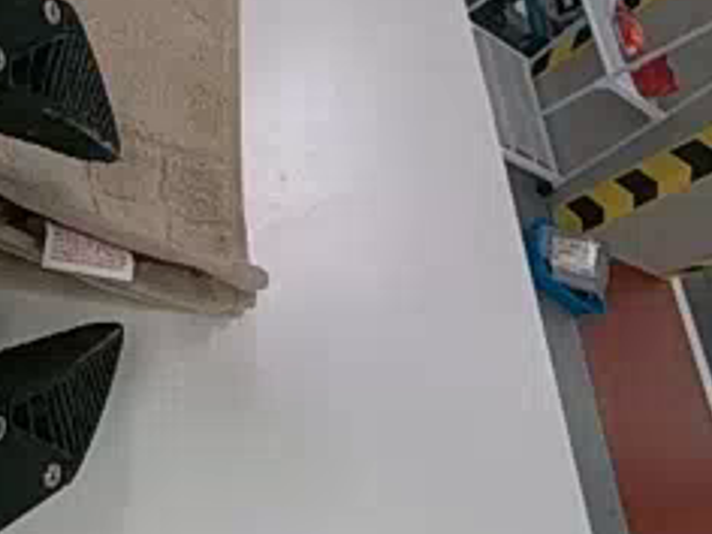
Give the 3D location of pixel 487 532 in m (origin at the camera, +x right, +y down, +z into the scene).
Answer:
(0.061, 0.125, 0.313)

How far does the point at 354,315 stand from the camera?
1.027ft

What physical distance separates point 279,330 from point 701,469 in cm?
245.6

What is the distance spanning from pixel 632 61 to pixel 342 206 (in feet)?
5.999

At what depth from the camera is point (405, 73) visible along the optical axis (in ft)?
1.389

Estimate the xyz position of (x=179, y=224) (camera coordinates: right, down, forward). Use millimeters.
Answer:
(-70, -17, 258)

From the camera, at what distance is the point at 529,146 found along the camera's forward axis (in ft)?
7.131

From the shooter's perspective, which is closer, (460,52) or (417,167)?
(417,167)

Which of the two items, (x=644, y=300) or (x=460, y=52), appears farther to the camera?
(x=644, y=300)

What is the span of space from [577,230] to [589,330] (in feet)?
1.130

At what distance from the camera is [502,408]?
14.01 inches

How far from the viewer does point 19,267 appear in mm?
218

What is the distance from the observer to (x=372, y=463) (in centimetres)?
28.6

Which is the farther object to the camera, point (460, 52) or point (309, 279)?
point (460, 52)

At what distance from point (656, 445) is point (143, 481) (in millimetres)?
2241

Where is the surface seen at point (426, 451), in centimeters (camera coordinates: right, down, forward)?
(3.3, 8.5, 30.9)

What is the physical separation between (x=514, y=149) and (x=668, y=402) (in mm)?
1067

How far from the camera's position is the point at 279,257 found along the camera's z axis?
29.7 centimetres

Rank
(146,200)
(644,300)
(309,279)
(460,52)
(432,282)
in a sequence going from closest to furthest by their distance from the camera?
(146,200), (309,279), (432,282), (460,52), (644,300)

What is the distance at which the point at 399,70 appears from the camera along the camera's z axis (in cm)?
42.2

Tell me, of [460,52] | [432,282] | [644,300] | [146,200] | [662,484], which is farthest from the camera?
[644,300]

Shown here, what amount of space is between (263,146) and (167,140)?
5.6cm

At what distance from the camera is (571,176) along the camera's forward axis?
2196 mm
